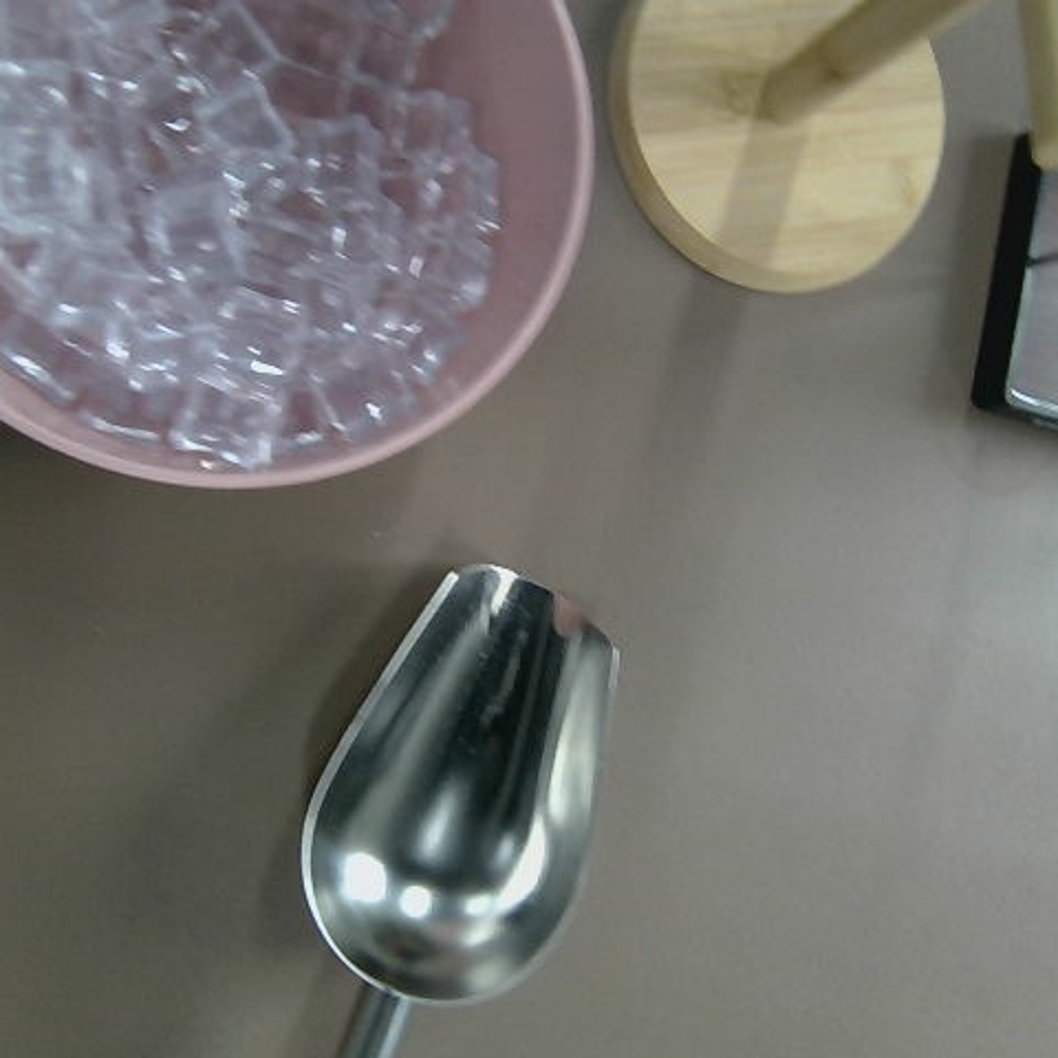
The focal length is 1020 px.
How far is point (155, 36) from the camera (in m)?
0.343
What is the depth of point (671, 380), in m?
0.431
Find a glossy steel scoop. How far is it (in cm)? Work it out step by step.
Position in the image: (466, 805)
Edges: (326, 767), (579, 887)
Size in the image = sqrt((579 - 326)**2 + (887 - 767)**2) = 280 px
Real size ~ 10.2 cm
Distance from the camera = focal length * real size / size in the image = 1020 * 10.2 / 280 = 37.2 cm
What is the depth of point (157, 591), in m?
0.362
